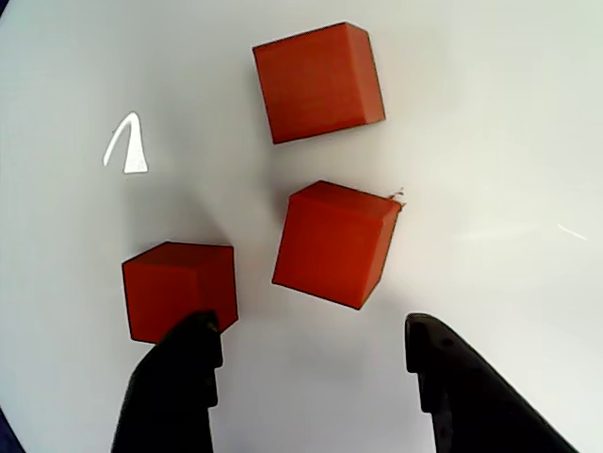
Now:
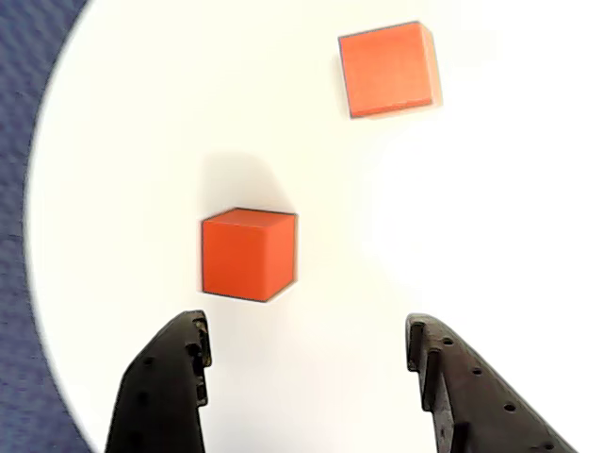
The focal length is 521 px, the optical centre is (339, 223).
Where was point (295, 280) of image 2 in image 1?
[237, 318]
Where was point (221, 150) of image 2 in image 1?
[150, 178]
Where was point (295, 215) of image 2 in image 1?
[231, 247]
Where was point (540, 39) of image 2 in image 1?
[500, 25]
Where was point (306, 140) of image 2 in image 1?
[236, 162]
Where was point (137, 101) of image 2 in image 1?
[67, 128]
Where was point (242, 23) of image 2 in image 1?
[164, 34]
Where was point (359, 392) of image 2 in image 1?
[318, 432]
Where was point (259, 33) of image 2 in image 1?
[181, 45]
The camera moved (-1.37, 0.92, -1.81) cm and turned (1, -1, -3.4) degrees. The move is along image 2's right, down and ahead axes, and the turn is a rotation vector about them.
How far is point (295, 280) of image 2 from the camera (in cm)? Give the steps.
In image 1: (237, 318)
Lens distortion: small
Corrected for the turn = (237, 318) rotated by (-1, 1, 3.4) degrees = (240, 321)
Shift in x = 240 − 295 = -55 px
Pixels from centre = 240 − 339 = -99 px
Depth = (focal length × move right − pixels from centre × move ahead) / shift = (521 × (-1.37) − (-99) × (-1.81)) / (-55) = (-713.77 − 179.19) / (-55) = -892.96 / (-55) = 16.2 cm
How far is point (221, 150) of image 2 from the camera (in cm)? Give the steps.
In image 1: (150, 178)
Lens distortion: too large to triangulate
Estimated depth ≈ 15.9 cm
